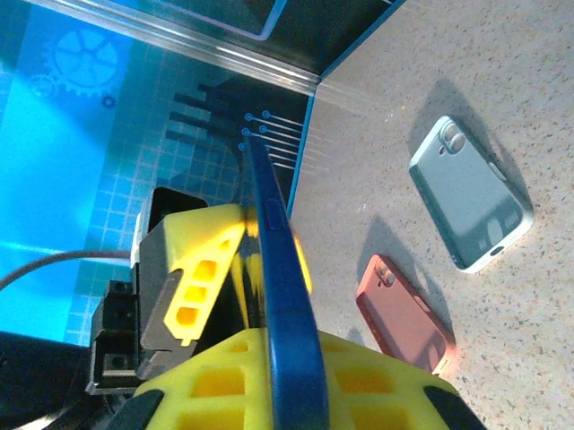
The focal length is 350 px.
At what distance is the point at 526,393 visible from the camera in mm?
227

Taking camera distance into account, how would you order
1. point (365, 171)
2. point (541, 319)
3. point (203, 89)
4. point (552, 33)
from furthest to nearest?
point (203, 89) → point (365, 171) → point (552, 33) → point (541, 319)

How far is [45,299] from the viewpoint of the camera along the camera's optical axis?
687mm

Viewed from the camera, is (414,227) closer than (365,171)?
Yes

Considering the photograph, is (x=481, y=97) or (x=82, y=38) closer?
(x=481, y=97)

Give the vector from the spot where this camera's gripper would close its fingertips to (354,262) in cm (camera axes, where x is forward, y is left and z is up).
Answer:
(38.2, -8.8, -2.4)

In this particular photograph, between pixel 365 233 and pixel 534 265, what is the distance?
0.233 metres

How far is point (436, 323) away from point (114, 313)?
255mm

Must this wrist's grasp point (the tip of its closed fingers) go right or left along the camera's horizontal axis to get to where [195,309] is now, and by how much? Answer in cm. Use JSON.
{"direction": "left", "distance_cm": 4.2}

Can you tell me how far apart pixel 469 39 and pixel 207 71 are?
608mm

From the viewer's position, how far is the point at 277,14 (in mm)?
666

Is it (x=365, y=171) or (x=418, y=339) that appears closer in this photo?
(x=418, y=339)

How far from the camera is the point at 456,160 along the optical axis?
331 mm

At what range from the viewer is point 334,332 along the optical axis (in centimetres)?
48.4

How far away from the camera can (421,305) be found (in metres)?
0.328

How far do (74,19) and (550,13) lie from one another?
2.726ft

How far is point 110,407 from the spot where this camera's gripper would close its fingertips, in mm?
174

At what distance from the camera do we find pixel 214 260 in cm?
14.7

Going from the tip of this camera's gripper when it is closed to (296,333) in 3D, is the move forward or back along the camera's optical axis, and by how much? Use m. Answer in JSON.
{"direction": "back", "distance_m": 0.032}

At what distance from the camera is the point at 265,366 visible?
0.229ft

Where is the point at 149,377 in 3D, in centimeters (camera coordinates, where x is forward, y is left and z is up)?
(15.7, 6.3, -7.2)

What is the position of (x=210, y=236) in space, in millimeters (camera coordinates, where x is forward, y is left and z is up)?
(143, 32, -7)

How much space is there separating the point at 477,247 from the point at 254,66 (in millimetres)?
700

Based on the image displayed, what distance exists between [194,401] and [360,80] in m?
0.602

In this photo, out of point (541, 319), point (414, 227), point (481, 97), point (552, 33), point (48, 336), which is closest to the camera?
point (541, 319)

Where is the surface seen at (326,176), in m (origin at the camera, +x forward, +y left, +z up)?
(0.632, -0.069, 0.075)

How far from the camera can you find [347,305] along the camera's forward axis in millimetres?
468
